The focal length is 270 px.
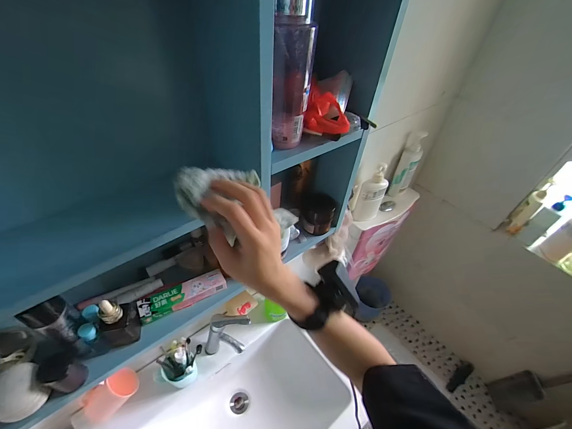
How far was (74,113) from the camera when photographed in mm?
548

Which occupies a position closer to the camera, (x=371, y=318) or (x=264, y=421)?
(x=264, y=421)

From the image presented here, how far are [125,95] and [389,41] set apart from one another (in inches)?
21.15

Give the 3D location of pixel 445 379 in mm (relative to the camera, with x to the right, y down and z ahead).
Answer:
(827, 858, 1421)

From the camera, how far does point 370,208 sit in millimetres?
979

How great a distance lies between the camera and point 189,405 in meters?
0.808

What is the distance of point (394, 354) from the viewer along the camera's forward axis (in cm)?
154.6

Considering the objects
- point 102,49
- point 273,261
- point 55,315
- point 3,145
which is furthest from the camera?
point 102,49

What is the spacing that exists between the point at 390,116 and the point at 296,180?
82.7cm

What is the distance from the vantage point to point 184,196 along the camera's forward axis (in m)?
0.284

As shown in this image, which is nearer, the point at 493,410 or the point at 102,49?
the point at 102,49

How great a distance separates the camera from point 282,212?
37.8cm

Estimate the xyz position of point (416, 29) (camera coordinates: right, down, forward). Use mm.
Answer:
(495, -701, 1034)

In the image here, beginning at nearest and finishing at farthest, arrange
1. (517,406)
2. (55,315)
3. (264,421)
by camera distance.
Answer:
(55,315) < (264,421) < (517,406)

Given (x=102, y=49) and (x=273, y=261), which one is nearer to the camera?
(x=273, y=261)

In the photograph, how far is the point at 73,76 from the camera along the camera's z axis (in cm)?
53.0

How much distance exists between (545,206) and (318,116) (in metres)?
1.097

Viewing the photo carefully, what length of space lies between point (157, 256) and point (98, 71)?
15.38 inches

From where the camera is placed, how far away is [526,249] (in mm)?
1053

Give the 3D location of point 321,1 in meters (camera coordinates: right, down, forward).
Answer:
(0.052, -0.309, 0.397)

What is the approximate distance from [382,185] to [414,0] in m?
0.715

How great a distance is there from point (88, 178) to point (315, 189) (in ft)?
1.620

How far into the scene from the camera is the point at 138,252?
1.169ft
